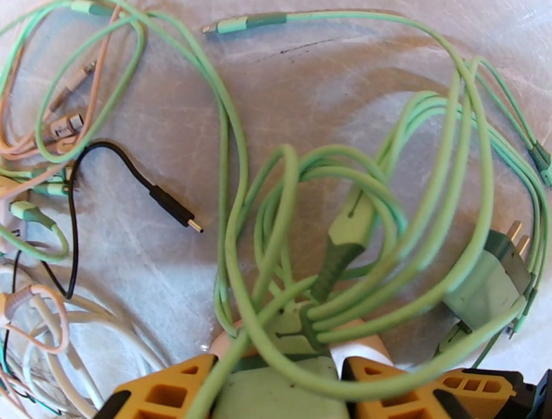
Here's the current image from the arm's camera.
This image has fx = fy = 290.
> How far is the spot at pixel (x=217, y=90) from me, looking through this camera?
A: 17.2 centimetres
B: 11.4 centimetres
B: 11.4 centimetres
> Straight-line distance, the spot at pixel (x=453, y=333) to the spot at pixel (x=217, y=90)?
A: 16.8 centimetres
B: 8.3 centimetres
A: 16.8 centimetres
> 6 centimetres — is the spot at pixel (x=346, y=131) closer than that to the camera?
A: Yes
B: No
B: No
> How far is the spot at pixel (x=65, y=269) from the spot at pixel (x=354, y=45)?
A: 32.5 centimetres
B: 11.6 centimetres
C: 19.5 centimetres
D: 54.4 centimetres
C: 19.5 centimetres
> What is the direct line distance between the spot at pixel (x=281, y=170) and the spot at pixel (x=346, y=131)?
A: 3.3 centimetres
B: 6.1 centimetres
A: 3.3 centimetres
